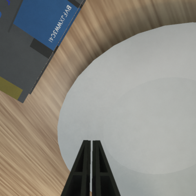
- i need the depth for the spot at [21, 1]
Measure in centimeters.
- About 13.7 cm.
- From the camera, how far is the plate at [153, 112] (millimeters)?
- About 203 mm.
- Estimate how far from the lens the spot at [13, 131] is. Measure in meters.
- About 0.224 m.
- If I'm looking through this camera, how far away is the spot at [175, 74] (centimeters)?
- About 18.1 cm.
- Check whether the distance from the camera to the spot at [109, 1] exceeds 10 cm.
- Yes.
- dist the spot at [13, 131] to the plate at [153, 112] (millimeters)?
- About 179 mm.
